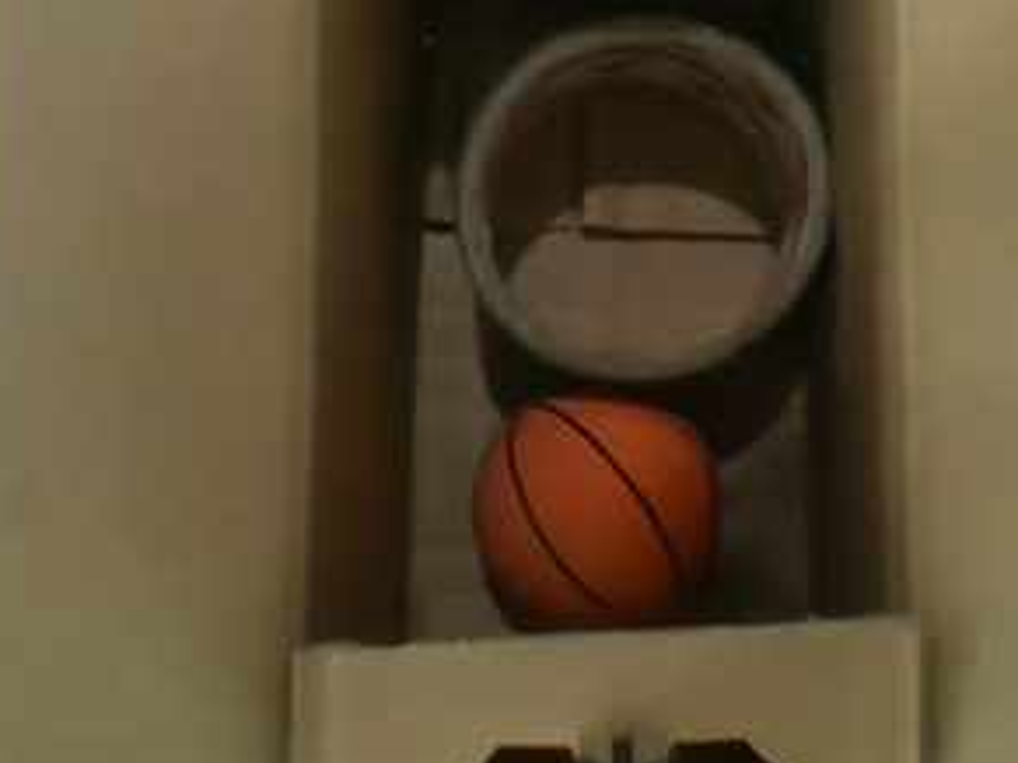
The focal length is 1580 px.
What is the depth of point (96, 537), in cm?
25.1
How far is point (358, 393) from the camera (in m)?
0.327
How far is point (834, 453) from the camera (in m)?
0.358
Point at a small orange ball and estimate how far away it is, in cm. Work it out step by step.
Pixel: (599, 516)
Opposite edges: (474, 512), (718, 512)
Span in the image = 718 − 474 = 244 px
True span ≈ 5.7 cm
Depth = focal length × true span ÷ span in the image = 1580 × 5.7 ÷ 244 = 36.9 cm
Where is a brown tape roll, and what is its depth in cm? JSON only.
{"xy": [641, 201], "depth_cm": 42.0}
